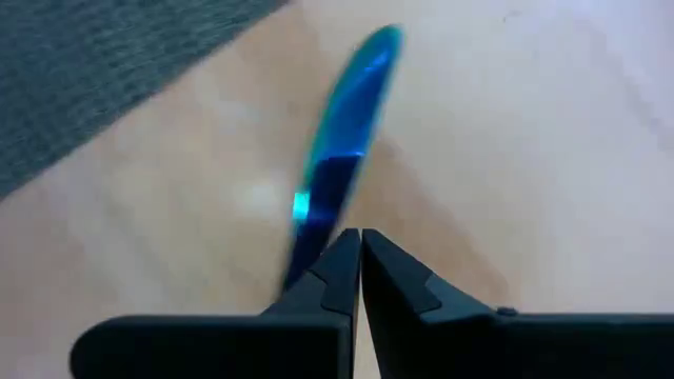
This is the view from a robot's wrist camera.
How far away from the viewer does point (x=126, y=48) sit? The camera is 0.141 metres from point (x=126, y=48).
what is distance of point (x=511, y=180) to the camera Close to 0.141 metres.
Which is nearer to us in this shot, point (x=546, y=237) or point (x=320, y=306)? Going with point (x=320, y=306).
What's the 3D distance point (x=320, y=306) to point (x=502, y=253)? About 0.108 metres.
